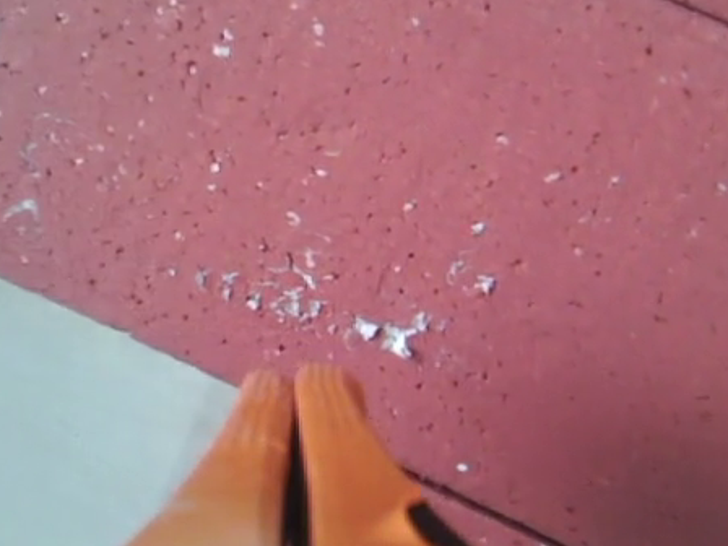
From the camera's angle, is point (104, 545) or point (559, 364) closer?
point (559, 364)

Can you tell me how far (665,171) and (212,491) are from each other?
13.4 cm

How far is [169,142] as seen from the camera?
0.184 m

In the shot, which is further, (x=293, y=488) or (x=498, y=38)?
(x=498, y=38)

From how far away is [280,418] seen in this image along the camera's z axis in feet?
0.324

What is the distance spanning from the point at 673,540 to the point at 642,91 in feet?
0.336

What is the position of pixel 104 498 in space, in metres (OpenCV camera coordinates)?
(-0.083, 0.072, 0.259)

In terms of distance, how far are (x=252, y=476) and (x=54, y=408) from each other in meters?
0.190

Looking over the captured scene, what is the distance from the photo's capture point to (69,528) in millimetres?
262

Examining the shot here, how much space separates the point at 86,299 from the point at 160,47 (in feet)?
0.208

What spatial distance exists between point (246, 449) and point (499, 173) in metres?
0.109

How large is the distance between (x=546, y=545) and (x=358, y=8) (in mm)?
131

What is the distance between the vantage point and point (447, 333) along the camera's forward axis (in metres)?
0.190

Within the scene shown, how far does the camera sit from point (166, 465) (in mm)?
255

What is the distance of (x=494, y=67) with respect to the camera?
177 millimetres

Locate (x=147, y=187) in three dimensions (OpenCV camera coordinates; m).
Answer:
(-0.052, -0.020, 0.187)

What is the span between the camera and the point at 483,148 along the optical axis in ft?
0.593

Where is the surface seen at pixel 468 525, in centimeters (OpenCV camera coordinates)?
(2.4, 5.9, 19.8)

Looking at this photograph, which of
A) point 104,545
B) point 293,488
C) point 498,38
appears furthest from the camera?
point 104,545

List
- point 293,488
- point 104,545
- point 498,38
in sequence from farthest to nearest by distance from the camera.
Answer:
point 104,545 → point 498,38 → point 293,488

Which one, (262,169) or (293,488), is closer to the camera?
(293,488)

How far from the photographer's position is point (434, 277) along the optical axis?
187mm

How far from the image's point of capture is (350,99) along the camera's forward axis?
0.180 m
